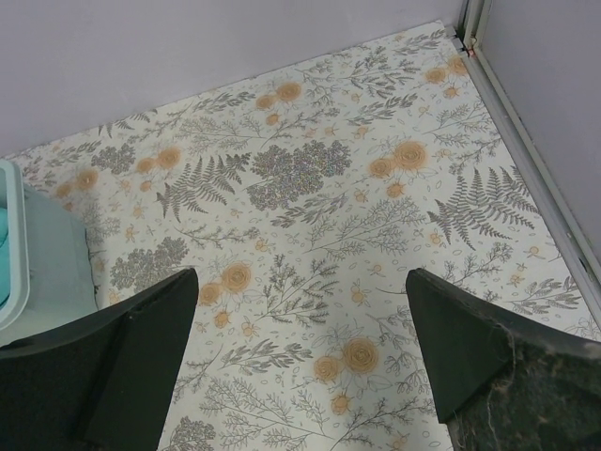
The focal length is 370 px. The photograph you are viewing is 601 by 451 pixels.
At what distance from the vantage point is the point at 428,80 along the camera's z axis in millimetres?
536

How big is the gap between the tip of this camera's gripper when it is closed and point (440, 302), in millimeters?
56

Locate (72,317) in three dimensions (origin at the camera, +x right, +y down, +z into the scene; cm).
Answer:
(-28.5, 10.8, 44.8)

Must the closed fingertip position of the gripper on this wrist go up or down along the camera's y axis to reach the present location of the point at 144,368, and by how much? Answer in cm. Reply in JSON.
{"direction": "down", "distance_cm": 2.0}

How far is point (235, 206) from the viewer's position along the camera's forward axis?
52.1 centimetres

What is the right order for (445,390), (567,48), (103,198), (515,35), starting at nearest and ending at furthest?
(445,390) → (567,48) → (515,35) → (103,198)

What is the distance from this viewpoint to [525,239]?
424 millimetres

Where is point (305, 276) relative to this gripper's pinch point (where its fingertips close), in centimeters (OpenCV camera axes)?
(0.3, 4.0, 31.2)

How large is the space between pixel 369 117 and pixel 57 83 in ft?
1.558

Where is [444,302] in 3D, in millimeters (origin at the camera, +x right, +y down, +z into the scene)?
(43, 22, 112)

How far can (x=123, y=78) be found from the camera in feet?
1.864

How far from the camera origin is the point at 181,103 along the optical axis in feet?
2.036

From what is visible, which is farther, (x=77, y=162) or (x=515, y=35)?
(x=77, y=162)

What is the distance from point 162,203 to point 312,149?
9.31 inches

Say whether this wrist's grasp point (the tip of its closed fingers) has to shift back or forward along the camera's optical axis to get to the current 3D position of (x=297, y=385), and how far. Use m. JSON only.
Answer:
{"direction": "forward", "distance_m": 0.265}

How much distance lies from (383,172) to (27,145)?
2.057 ft

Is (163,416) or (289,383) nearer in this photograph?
(163,416)

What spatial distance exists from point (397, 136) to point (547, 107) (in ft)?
0.597

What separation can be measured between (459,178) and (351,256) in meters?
0.172

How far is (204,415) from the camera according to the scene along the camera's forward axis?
0.422 meters

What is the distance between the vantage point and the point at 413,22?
0.572m

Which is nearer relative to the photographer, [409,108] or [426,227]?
[426,227]

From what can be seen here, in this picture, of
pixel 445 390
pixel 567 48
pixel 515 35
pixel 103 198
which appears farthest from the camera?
pixel 103 198

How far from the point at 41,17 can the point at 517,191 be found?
0.641 m

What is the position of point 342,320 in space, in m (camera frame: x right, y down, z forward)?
(0.045, 0.107, 0.432)

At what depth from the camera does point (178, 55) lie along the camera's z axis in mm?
552

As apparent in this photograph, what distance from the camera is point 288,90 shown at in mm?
583
